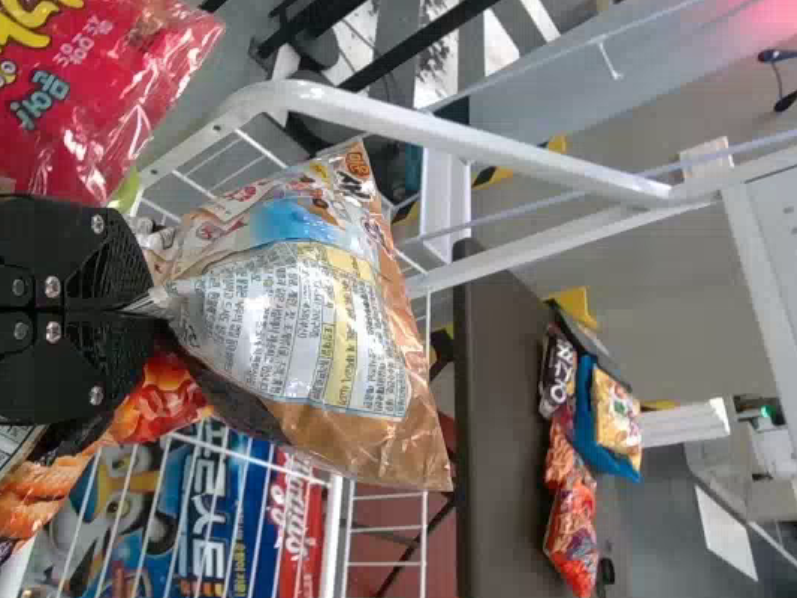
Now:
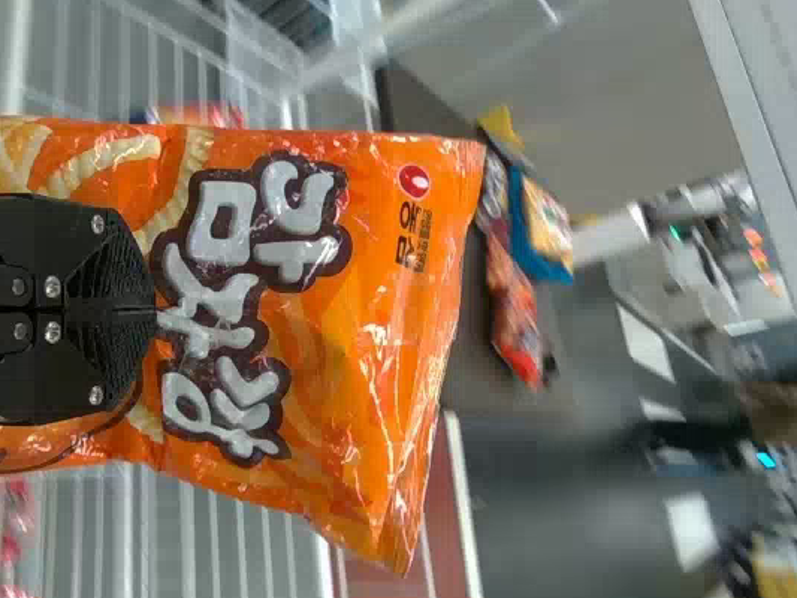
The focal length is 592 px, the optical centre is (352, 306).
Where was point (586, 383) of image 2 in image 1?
[654, 572]
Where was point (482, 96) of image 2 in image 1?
[559, 275]
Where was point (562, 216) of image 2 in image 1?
[633, 409]
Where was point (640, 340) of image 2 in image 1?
[720, 528]
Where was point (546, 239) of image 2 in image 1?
[613, 436]
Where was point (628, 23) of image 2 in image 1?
[715, 227]
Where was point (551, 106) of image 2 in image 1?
[629, 295]
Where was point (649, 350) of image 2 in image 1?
[730, 541]
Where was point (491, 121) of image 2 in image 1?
[565, 301]
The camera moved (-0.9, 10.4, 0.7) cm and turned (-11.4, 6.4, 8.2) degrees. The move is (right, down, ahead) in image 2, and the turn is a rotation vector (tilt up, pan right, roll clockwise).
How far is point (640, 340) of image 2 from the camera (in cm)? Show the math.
Match in image 1: (720, 528)
Lens distortion: small
Corrected for the turn = (720, 528) rotated by (11.4, -6.4, -8.2) degrees = (638, 349)
Shift in y = 349 - 340 = 9 px, too small to triangulate
Depth by eye ~ 567.3 cm
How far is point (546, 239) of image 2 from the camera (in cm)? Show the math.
Match in image 1: (613, 436)
Lens distortion: small
Corrected for the turn = (613, 436) rotated by (11.4, -6.4, -8.2) degrees = (540, 282)
Shift in y = 282 - 239 = 43 px
Pixels from centre = 282 - 306 = -24 px
Depth = (focal length * move down - pixels from centre * move ahead) / shift = (592 * 10.4 - (-24) * 0.7) / 43 = (6156.8 - (-16.8)) / 43 = 6173.6 / 43 = 143.6 cm
